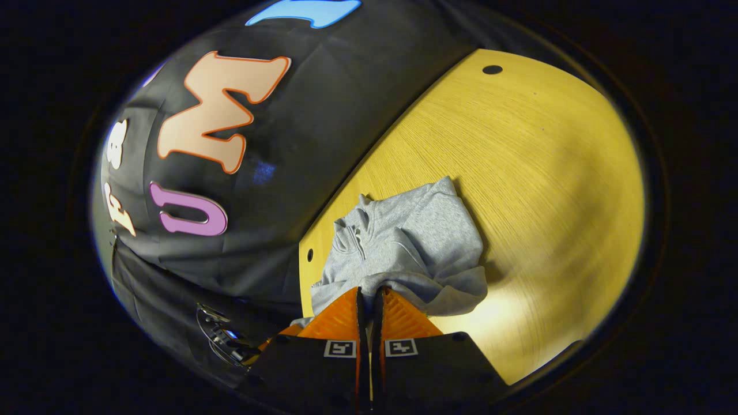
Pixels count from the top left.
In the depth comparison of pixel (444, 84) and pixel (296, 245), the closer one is pixel (444, 84).
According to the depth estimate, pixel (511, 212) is 189 millimeters from the camera.
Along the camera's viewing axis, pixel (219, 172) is 357 millimeters out.
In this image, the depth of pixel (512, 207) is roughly 189 millimeters.
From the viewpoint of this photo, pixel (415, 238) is 274 millimeters away.
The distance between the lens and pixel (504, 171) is 208 millimeters.
